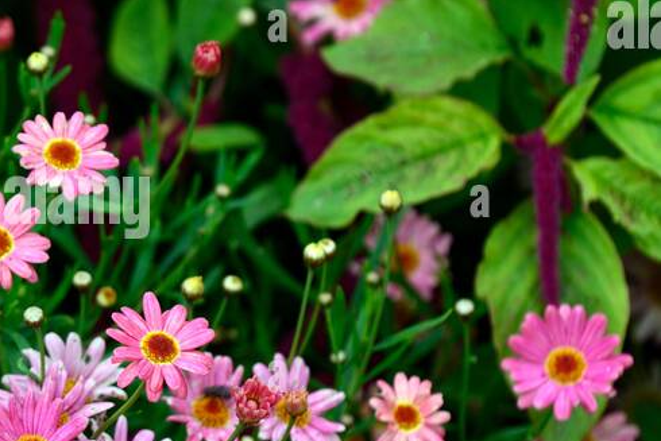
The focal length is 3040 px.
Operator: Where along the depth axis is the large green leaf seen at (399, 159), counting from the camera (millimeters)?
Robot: 1206 mm
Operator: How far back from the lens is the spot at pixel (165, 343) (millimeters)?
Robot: 1004 mm
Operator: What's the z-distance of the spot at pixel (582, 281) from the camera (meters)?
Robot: 1.193 m
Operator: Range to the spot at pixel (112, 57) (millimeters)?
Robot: 1359 mm
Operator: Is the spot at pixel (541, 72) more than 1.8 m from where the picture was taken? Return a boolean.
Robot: false
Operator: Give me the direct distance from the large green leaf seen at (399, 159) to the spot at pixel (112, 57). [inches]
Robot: 7.7 in
